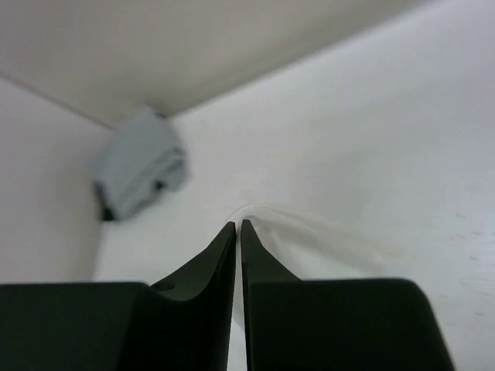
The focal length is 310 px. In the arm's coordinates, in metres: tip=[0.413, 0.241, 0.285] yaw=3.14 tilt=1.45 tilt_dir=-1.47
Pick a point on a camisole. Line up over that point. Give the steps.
Camisole: pixel (308, 228)
Where the gripper would land: (397, 300)
Error right in the picture ≈ -0.088 m
Error up in the picture ≈ 0.104 m
Picture right, in the arm's axes = (cos(yaw), sin(yaw)) = (cos(3.14), sin(3.14)) = (-1.000, 0.002)
Picture up, in the arm's axes = (-sin(yaw), cos(yaw)) = (-0.002, -1.000)
Move = error right * picture right + error up * picture up = -0.088 * (-1.000, 0.002) + 0.104 * (-0.002, -1.000) = (0.088, -0.104) m
Goal = tip + move = (0.413, 0.241) + (0.088, -0.104) = (0.501, 0.137) m
Length of the move = sqrt(0.088^2 + (-0.104)^2) = 0.136 m
Already lined up (within 0.02 m)? 0.136 >= 0.02, so no
